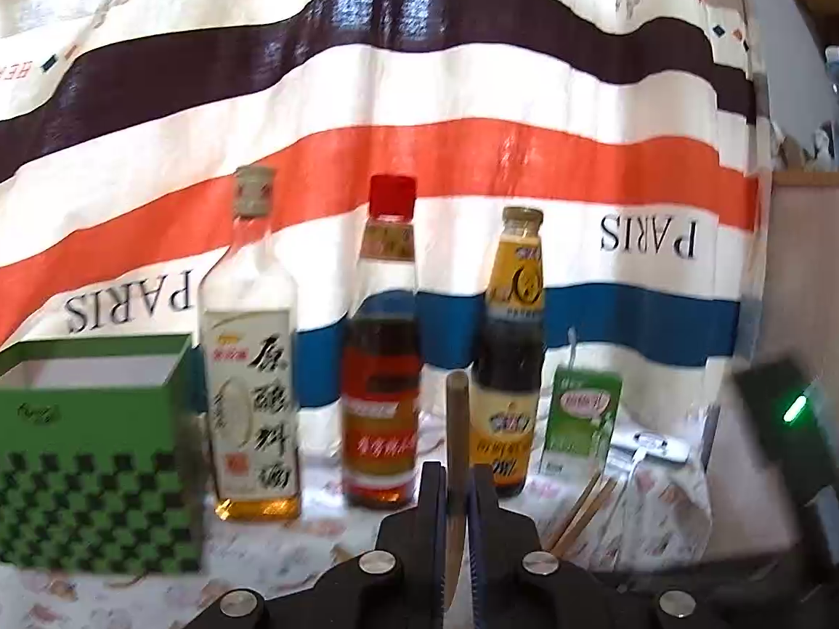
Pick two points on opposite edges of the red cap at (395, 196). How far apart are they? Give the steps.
Actual size ≈ 3.3 cm
Edge pixels: (369, 195), (416, 198)
Size in the image = √((416 - 369)² + (198 - 195)²) = 47 px
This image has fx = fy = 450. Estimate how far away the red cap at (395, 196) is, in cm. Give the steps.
Depth = focal length · actual size / size in the image = 450 · 3.3 / 47 = 31.6 cm
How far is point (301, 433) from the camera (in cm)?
34.3
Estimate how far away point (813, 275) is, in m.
0.331
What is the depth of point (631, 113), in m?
0.361
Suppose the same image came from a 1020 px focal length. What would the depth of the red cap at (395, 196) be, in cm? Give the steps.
Depth = focal length · actual size / size in the image = 1020 · 3.3 / 47 = 71.6 cm
